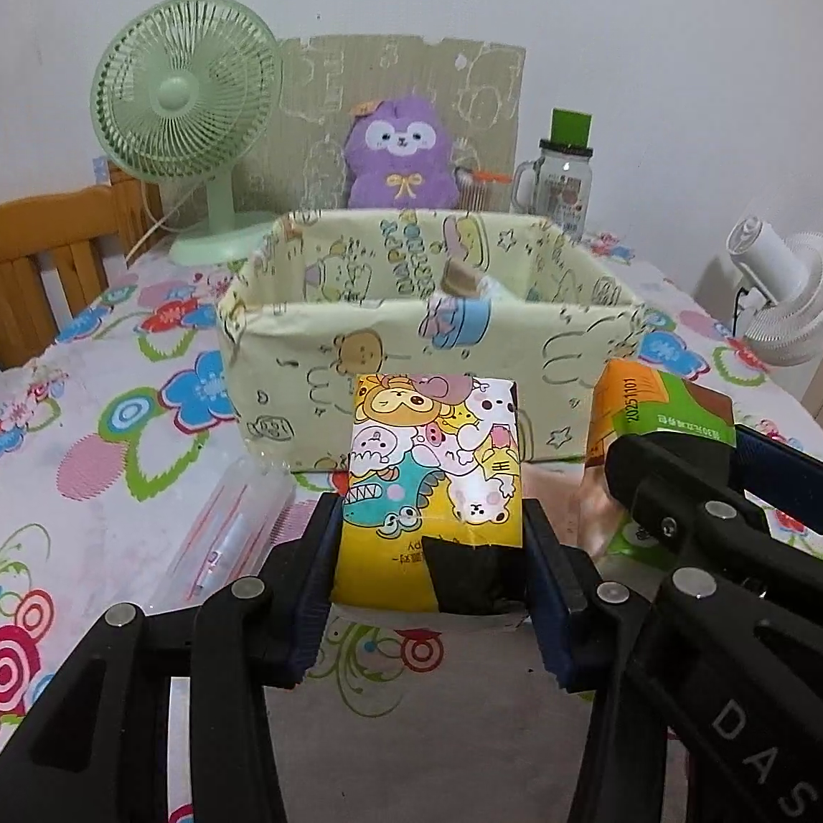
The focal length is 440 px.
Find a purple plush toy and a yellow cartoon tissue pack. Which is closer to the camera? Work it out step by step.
Purple plush toy: pixel (400, 147), depth ≈ 49.1 cm
Yellow cartoon tissue pack: pixel (431, 504), depth ≈ 10.5 cm
Depths: 10.5 < 49.1
Answer: yellow cartoon tissue pack
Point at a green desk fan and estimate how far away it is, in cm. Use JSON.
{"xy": [184, 92], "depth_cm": 30.5}
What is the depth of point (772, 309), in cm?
61.1
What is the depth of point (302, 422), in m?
0.195
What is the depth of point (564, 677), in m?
0.064
